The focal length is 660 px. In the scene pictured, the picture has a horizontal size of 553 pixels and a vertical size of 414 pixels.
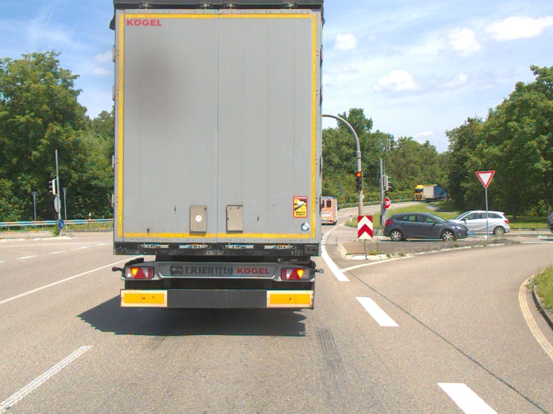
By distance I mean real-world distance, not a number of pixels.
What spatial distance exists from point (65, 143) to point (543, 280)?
4944cm

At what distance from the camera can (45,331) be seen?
8.54 metres

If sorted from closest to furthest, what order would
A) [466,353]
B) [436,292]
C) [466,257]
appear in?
[466,353]
[436,292]
[466,257]

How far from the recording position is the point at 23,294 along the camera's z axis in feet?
40.3

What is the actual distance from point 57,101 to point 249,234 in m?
52.3

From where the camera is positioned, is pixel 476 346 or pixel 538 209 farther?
pixel 538 209

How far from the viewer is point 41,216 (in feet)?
188

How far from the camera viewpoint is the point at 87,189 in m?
60.6

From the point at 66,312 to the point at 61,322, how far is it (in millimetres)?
989

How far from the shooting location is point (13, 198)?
5603 centimetres

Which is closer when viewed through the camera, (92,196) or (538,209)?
(92,196)

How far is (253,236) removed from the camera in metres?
7.96

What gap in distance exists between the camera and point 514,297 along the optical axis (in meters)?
12.1

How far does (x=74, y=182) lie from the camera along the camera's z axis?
57180 mm

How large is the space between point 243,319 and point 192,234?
136 cm

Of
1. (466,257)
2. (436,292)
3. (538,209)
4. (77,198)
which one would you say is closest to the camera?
(436,292)

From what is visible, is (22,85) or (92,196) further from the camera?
(92,196)

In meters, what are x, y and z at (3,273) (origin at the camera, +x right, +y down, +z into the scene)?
(-7.00, 1.63, 16.86)

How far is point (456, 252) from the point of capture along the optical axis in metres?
24.1

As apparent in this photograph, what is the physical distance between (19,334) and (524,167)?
170 feet

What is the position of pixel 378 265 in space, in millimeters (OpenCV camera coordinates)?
(2933, 1610, 19008)

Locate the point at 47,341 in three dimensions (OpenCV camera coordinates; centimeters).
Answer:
(-275, 154, 788)

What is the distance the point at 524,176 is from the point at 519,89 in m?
6.90
